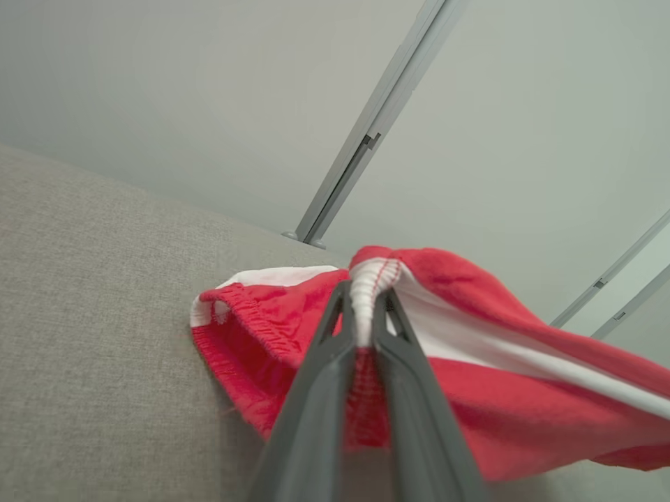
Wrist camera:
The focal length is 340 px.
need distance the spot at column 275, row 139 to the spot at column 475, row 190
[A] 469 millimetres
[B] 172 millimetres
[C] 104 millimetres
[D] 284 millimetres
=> A
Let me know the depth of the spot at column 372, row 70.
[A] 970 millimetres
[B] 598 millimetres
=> B
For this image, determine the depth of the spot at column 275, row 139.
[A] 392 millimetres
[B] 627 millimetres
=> B
